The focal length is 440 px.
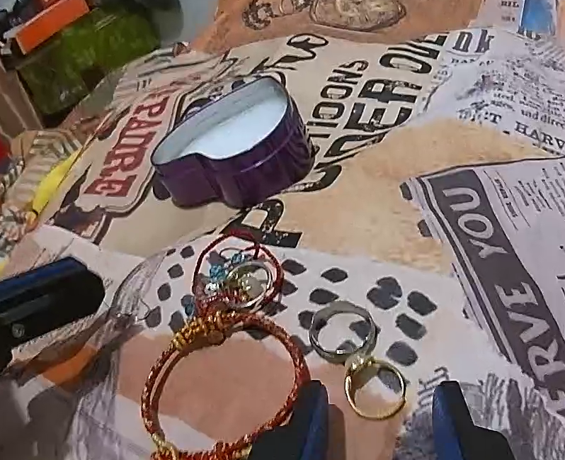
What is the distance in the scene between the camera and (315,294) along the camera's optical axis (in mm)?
162

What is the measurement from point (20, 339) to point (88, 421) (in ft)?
0.12

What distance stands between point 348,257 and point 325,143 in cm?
13.0

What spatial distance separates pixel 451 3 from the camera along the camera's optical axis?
1.811 feet

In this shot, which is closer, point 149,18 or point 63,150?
point 63,150

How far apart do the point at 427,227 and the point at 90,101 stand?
46.83 inches

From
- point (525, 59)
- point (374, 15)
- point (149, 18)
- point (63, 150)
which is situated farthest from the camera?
point (149, 18)

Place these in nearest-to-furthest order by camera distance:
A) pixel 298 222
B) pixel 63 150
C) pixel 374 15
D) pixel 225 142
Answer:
pixel 298 222, pixel 225 142, pixel 374 15, pixel 63 150

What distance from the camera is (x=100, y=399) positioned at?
0.14 metres

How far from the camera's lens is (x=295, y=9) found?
55.9 centimetres

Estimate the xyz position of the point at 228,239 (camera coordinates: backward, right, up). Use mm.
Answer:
(-198, -25, -4)

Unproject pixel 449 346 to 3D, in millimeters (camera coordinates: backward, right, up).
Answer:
(-130, 53, -37)

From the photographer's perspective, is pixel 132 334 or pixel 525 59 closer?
pixel 132 334

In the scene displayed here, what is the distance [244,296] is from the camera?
0.561ft

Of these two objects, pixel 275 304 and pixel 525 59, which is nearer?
pixel 275 304

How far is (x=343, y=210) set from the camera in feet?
0.62

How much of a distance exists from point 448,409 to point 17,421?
0.531 feet

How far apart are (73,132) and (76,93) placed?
67.9cm

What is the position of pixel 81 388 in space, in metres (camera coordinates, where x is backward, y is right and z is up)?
(-0.153, -0.082, -0.058)

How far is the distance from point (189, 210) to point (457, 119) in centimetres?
17.1

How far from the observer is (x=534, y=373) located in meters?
0.12

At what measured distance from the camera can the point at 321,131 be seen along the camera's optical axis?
0.29m

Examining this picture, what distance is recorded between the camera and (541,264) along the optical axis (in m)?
0.15
